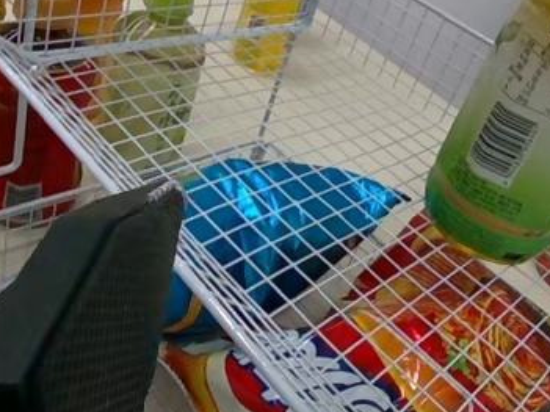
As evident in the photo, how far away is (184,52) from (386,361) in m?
0.22

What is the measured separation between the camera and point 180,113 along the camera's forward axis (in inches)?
16.02

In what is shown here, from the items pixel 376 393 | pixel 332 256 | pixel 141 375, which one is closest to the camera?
pixel 141 375

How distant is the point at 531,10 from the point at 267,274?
0.18m

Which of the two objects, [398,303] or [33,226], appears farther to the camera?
[33,226]

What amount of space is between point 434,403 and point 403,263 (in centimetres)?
8.3

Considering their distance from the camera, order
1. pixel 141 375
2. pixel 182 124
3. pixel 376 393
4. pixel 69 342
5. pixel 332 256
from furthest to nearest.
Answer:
pixel 182 124 > pixel 332 256 > pixel 376 393 > pixel 141 375 > pixel 69 342

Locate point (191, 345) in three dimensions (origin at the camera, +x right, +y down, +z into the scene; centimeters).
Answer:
(-4.1, 7.0, 32.3)

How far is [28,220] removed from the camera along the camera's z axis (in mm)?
387

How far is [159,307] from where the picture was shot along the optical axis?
9.3 cm

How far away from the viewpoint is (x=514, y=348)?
0.27 meters

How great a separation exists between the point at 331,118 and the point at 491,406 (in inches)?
14.91

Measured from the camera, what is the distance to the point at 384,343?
0.892ft

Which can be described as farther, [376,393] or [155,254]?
[376,393]

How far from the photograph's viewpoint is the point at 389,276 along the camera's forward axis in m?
0.31

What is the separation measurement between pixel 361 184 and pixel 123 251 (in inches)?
10.89

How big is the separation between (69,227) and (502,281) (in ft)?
0.81

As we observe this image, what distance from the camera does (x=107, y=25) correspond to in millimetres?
365

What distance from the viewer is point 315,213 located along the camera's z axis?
12.99 inches

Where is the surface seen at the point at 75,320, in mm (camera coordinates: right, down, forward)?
(-20, 12, 67)

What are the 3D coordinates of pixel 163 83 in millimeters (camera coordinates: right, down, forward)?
(-68, -76, 384)

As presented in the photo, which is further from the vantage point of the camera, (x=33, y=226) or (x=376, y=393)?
(x=33, y=226)

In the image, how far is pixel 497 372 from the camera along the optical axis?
0.864ft
